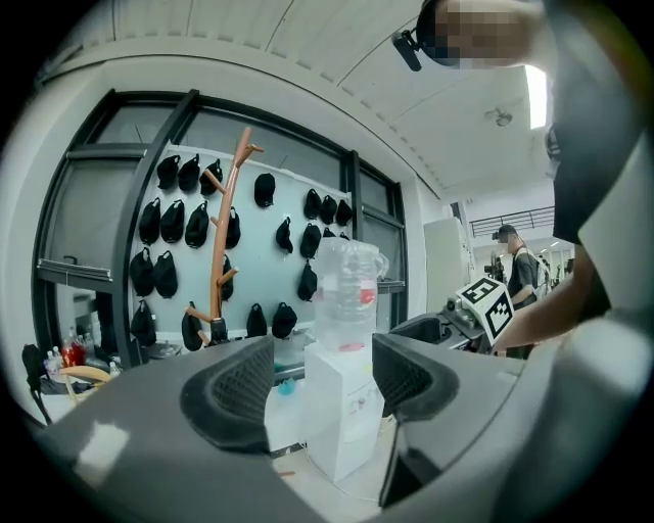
Seen from the camera, of the spot at pixel (406, 288) and the stand located at (221, 245) the further one is the spot at pixel (406, 288).
The distance from the camera to the spot at pixel (467, 222) is 544.1 cm.
Of the spot at pixel (197, 271) and the spot at pixel (253, 173), nearest the camera position is the spot at pixel (197, 271).
